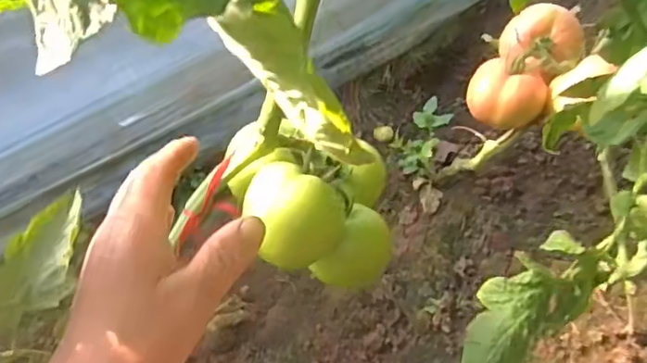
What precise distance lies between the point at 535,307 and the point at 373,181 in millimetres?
180

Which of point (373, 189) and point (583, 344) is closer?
point (373, 189)

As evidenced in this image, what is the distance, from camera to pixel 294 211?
40.9cm

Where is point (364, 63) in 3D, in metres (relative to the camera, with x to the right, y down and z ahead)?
(0.066, -0.189, 0.972)

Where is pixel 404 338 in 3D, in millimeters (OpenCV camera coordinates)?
(110, 213, 825)

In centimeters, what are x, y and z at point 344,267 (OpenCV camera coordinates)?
(1.6, 6.7, 47.6)

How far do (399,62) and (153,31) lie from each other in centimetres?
95.8

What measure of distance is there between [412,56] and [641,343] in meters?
0.541

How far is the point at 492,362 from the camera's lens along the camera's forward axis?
1.309ft

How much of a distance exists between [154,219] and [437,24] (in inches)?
32.57

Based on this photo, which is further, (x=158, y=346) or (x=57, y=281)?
(x=57, y=281)

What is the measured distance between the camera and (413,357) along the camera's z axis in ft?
2.644

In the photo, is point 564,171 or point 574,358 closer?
point 574,358

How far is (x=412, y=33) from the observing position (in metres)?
0.999

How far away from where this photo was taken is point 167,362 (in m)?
0.260

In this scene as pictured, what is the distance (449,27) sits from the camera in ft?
3.383

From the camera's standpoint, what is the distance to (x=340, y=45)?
940mm

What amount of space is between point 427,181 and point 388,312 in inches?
8.66

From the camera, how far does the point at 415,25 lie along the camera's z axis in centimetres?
100.1

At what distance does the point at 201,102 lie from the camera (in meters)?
0.853

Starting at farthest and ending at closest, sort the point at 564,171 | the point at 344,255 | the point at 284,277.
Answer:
the point at 564,171 > the point at 284,277 > the point at 344,255

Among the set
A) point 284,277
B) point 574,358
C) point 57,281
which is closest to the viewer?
point 57,281
